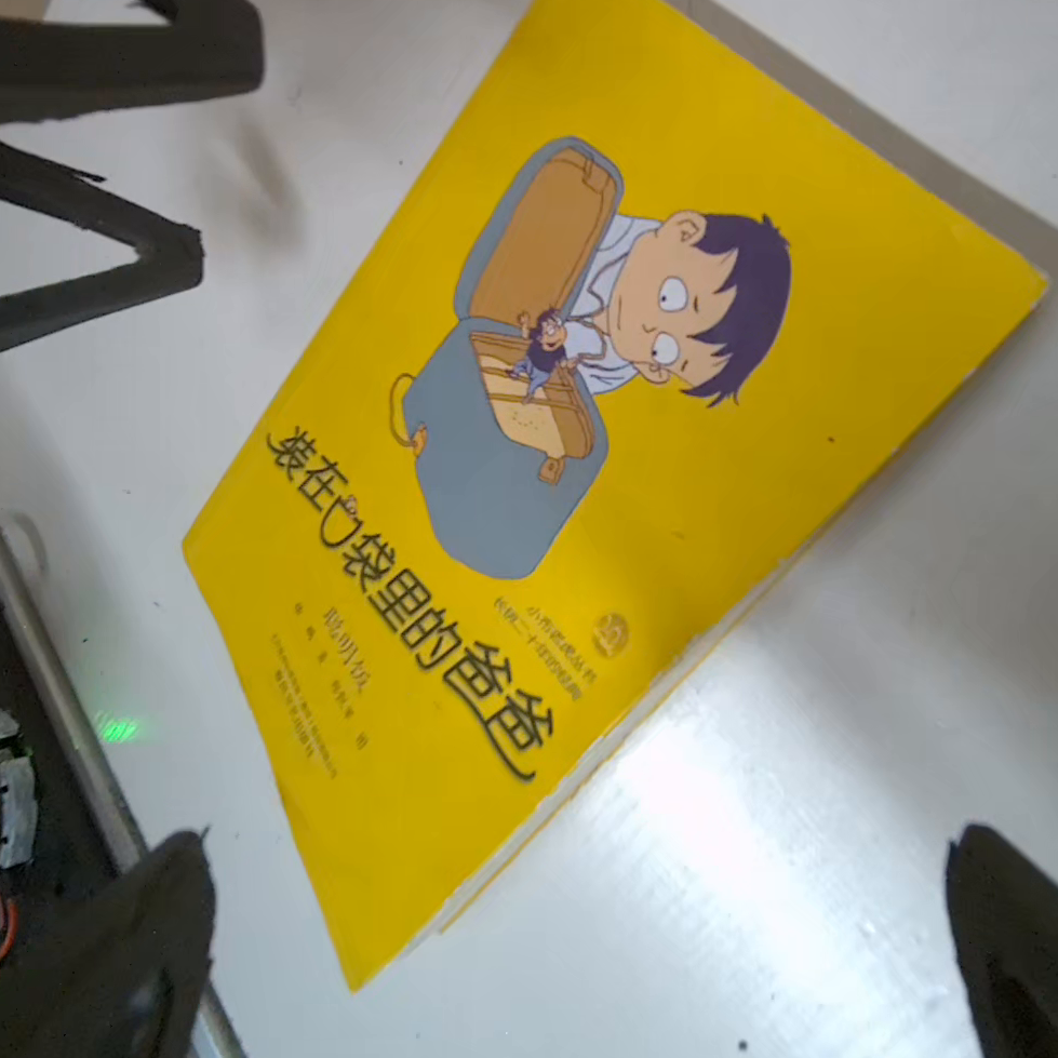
| the yellow book measured length | 22 cm |
